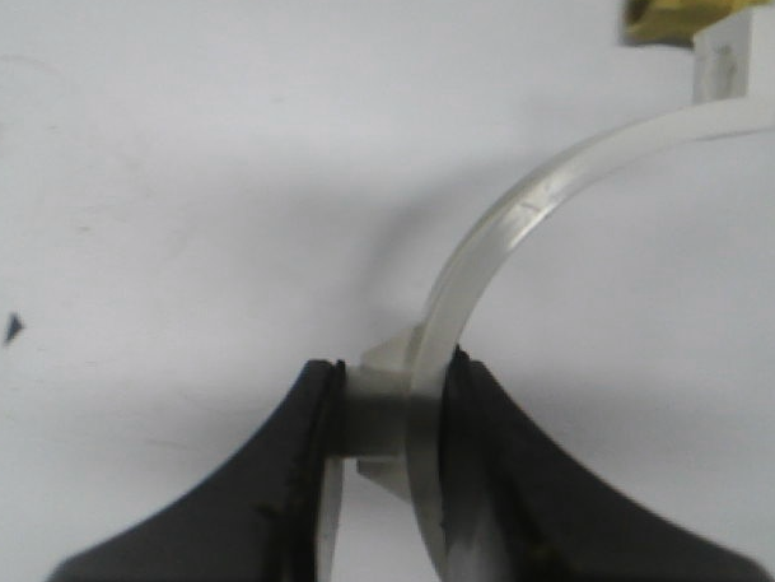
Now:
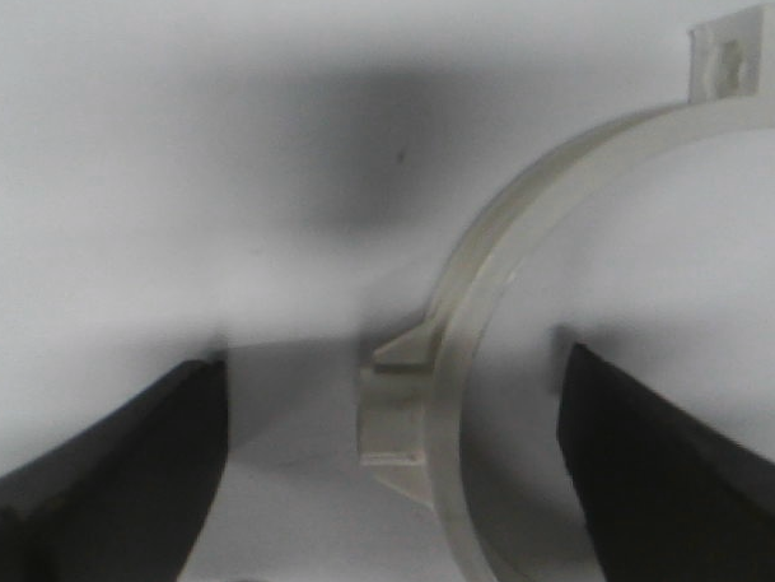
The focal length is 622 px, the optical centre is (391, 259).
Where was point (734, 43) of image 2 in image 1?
moved
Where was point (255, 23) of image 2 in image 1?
out of view
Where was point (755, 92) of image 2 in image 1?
moved
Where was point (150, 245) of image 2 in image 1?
out of view
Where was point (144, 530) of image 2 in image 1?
on the gripper
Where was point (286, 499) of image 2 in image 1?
out of view
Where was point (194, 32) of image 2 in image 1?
out of view
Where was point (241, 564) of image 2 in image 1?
out of view
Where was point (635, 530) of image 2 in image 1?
on the gripper
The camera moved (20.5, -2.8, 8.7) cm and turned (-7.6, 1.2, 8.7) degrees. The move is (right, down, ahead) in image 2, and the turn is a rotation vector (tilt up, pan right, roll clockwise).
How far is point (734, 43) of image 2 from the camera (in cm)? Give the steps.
Same point in image 1: it moved, so can't triangulate
Depth: about 11.9 cm
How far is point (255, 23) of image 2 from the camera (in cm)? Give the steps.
Same point in image 1: out of view, so can't triangulate
Depth: about 11.7 cm
